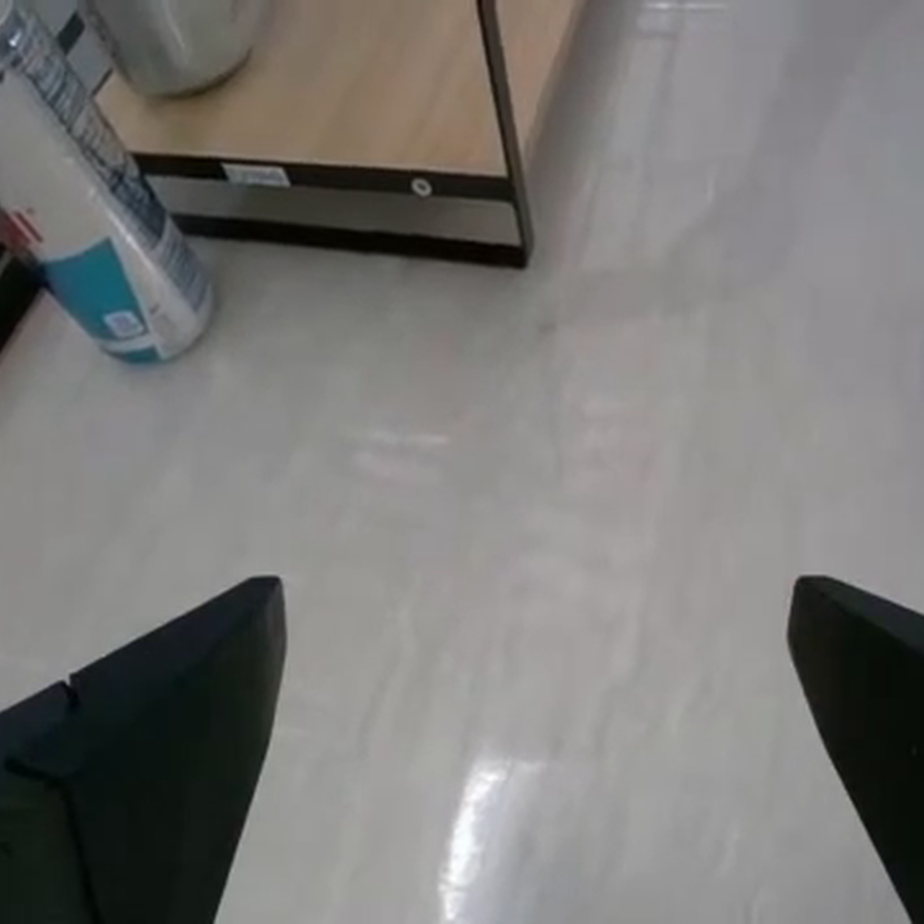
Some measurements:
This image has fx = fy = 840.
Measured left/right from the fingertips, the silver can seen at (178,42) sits 120 mm left.
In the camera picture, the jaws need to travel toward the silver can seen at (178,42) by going up.
